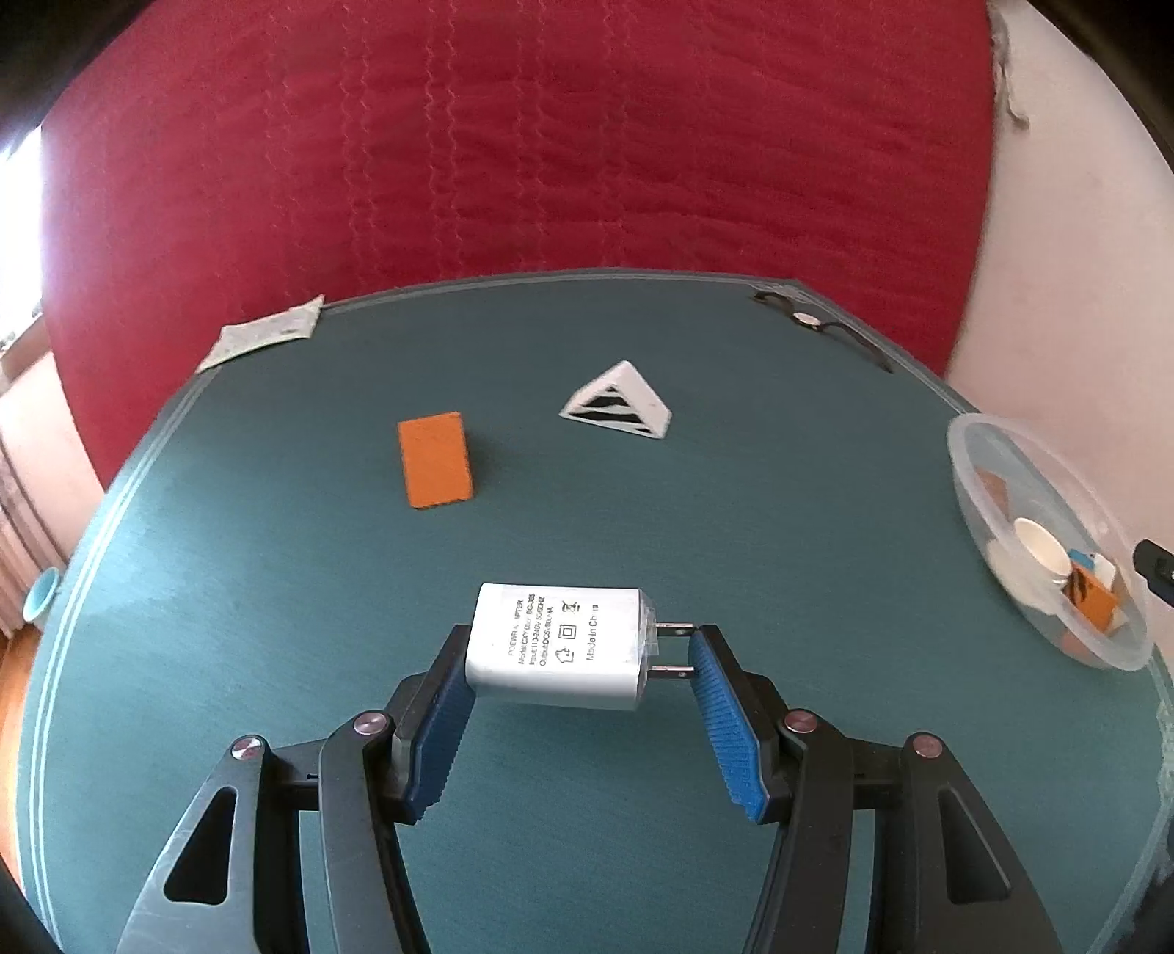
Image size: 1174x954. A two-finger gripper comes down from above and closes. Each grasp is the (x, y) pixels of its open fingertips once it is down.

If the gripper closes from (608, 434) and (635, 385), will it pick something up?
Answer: Yes

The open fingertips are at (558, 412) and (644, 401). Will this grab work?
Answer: No

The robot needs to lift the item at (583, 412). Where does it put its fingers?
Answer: [[629, 450], [659, 382]]

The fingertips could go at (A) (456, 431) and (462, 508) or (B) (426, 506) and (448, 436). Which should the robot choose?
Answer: A

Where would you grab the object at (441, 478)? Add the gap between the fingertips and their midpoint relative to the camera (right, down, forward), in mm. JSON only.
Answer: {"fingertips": [[386, 483], [492, 462]], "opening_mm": 51, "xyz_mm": [-70, -20, 201]}

